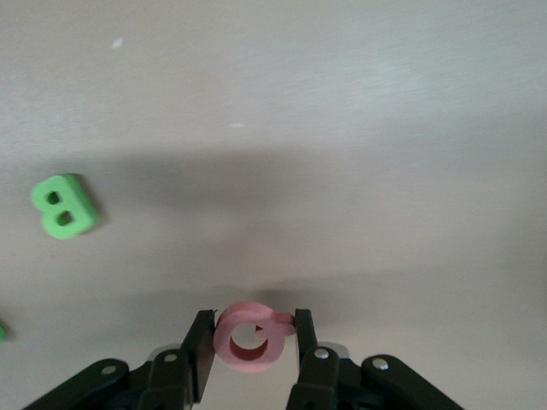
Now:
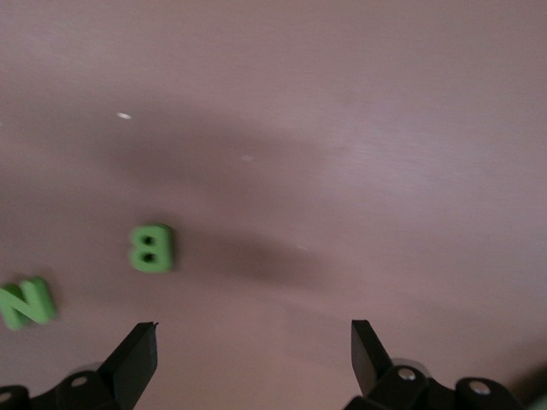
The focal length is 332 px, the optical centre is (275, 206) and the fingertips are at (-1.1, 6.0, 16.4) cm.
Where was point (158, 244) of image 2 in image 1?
[67, 198]
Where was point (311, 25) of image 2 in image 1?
out of view
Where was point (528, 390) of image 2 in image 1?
out of view
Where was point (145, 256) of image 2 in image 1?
[59, 218]
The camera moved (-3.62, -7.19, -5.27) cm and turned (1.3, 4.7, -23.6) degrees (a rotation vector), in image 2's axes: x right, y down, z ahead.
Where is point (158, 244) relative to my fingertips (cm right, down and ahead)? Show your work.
Same point in image 1: (67, 198)
Lens distortion: small
With the camera's turn undone = (67, 198) rotated by (-1.3, -4.7, 23.6) degrees = (49, 112)
Parallax in y = 112 - 244 = -132 px
Pixels from centre = 112 - 206 = -94 px
Depth = (focal length · move down - pixels from centre · move ahead) / parallax = (332 · (-7.19) - (-94) · (-5.27)) / (-132) = (-2387.08 - 495.38) / (-132) = -2882.46 / (-132) = 21.8 cm
Right of the camera = (x - centre x) · depth / focal length = (158 - 275) · 21.8 / 332 = -7.7 cm
Down from the camera = (y - centre y) · depth / focal length = (244 - 206) · 21.8 / 332 = 2.5 cm
From the fingertips = (right, down, depth) - fingertips = (-7.7, 2.5, 21.8) - (-1.1, 6.0, 16.4) = (-6.6, -3.5, 5.4) cm
Between the fingers? no
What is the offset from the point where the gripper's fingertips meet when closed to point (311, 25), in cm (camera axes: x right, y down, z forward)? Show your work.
Same point in image 1: out of view, so can't triangulate
Depth ≈ 19.7 cm
Right of the camera ≈ 2.2 cm
Down from the camera ≈ -10.9 cm
From the fingertips = (right, down, depth) - fingertips = (2.2, -10.9, 19.7) - (-1.1, 6.0, 16.4) = (3.3, -16.9, 3.3) cm
Between the fingers? no
